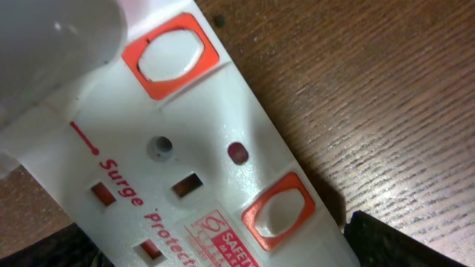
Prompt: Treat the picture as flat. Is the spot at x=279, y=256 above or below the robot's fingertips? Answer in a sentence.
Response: The spot at x=279, y=256 appears below the robot's fingertips in the picture.

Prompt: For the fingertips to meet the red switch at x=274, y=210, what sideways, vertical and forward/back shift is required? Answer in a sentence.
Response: The TCP reaches the red switch at x=274, y=210 after a tool-frame translation of 0.5 inches to the right, 0.8 inches up and 0.6 inches back.

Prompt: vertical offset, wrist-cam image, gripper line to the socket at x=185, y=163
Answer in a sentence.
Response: To bring the jaws onto the socket at x=185, y=163 vertically in the wrist view, the gripper should travel 1.4 inches up.

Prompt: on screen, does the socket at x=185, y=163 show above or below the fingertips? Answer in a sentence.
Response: In the camera image, the socket at x=185, y=163 is above the fingertips.

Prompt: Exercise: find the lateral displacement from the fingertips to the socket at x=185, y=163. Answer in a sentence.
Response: For the fingers to line up with the socket at x=185, y=163, the hand should shift 0.5 inches to the left.

